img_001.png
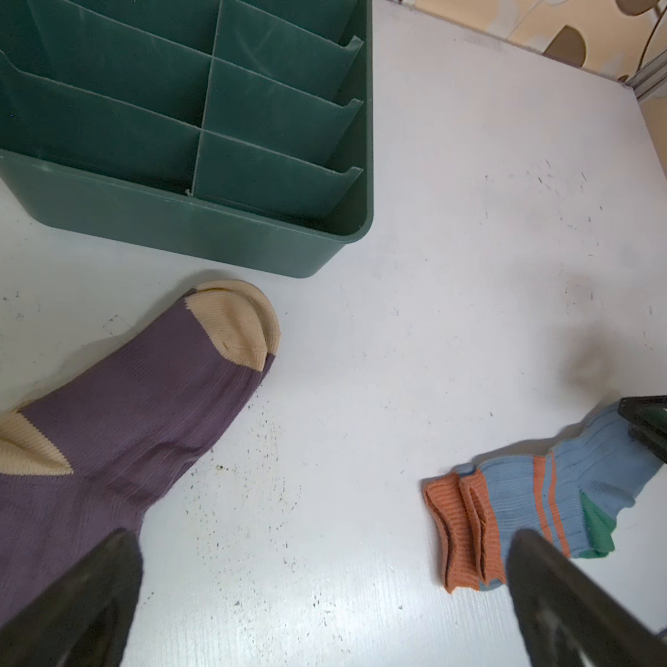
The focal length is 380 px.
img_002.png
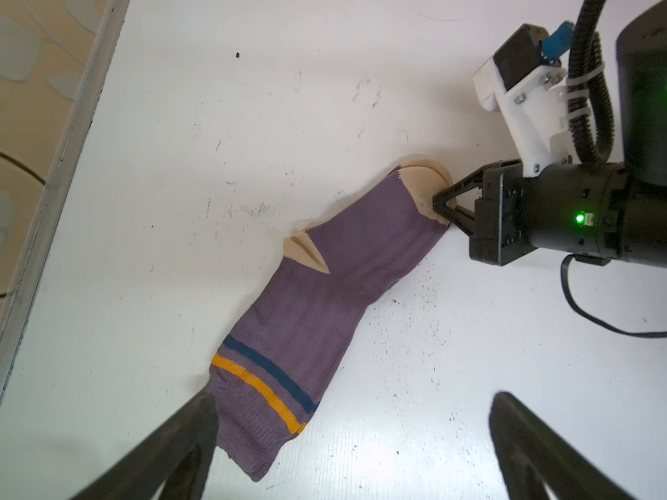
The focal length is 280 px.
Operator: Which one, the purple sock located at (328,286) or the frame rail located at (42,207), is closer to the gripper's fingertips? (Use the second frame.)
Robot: The purple sock
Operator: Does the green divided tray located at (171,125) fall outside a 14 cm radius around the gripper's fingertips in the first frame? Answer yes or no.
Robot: Yes
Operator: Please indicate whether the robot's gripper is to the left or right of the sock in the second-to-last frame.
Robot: Right
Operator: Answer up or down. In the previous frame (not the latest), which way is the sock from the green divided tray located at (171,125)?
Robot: Down
